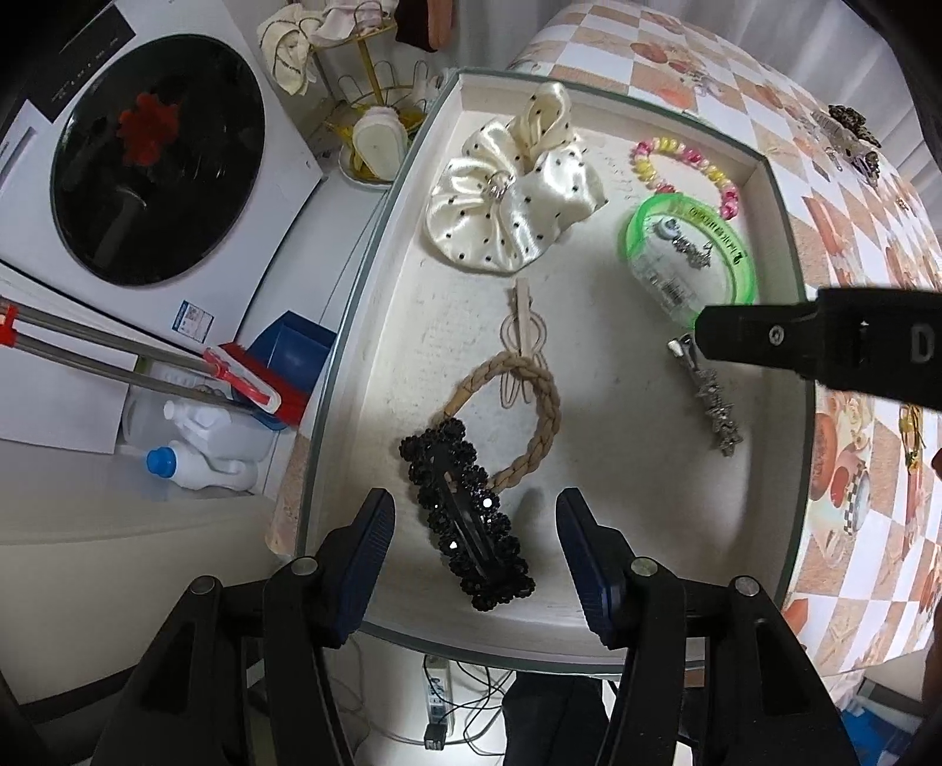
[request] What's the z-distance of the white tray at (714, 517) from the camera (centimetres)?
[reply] 14.1 centimetres
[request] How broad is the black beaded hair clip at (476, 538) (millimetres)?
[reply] 28 millimetres
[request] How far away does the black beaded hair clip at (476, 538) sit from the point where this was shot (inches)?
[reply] 5.3 inches
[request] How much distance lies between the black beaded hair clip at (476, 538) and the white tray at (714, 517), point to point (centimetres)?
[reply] 11.4 centimetres
